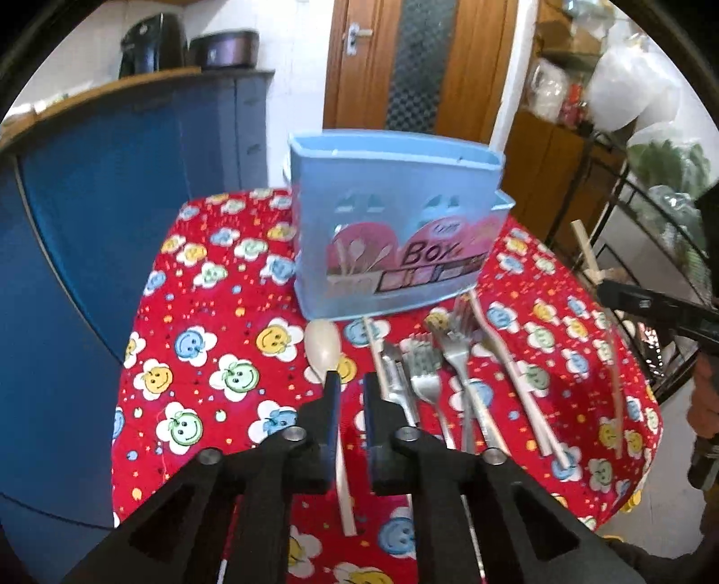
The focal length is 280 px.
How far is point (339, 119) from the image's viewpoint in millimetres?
1134

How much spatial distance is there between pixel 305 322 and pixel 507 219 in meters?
0.419

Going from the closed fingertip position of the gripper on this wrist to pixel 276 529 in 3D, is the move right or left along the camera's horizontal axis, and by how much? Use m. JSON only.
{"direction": "left", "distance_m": 0.017}

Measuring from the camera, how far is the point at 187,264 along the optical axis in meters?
0.272

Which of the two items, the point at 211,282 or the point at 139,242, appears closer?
the point at 211,282

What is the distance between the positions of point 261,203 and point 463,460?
40.6 centimetres

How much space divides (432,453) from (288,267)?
245 mm

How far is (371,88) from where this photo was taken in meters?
1.017

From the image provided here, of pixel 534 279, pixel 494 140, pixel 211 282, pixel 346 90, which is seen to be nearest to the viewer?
pixel 211 282

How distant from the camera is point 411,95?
103.6 centimetres

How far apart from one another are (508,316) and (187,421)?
0.311 meters

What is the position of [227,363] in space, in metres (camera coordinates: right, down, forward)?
(-0.099, 0.043, 0.200)

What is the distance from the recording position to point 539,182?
84.4 cm

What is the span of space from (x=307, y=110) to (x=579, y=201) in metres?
1.258

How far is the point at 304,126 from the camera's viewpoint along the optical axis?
3.892 ft

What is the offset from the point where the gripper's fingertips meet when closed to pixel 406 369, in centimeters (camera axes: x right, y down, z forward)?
(4.1, 1.3, 8.1)

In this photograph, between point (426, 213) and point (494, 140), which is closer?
point (426, 213)

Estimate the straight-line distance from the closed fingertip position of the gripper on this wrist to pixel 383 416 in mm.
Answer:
43

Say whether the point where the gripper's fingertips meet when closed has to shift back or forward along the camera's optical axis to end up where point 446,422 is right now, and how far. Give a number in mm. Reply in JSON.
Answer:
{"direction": "forward", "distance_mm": 50}

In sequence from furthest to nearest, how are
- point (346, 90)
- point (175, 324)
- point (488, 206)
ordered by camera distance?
point (346, 90), point (175, 324), point (488, 206)

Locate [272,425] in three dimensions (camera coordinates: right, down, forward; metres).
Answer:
(-0.056, 0.080, 0.172)

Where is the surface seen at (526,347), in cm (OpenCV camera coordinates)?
(17.2, 4.0, 23.8)

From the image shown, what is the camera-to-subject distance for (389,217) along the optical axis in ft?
0.574

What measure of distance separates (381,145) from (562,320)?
284 millimetres

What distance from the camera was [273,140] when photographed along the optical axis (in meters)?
1.231

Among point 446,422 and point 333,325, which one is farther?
point 333,325

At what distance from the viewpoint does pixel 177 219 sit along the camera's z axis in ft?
1.117
